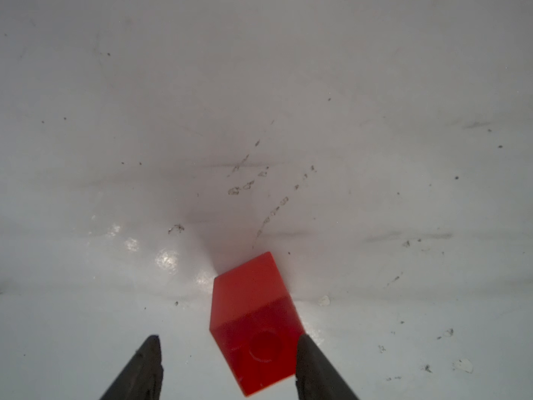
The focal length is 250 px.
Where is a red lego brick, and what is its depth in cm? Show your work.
Position in the image: (257, 329)
Opposite edges: (217, 343), (293, 306)
Size in pixels = sqrt((293 - 217)**2 + (343 - 306)**2) = 85 px
Real size ~ 3.2 cm
Depth = focal length * real size / size in pixels = 250 * 3.2 / 85 = 9.4 cm
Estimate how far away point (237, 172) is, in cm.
12.3
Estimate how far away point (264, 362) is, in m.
0.092
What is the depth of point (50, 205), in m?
0.126
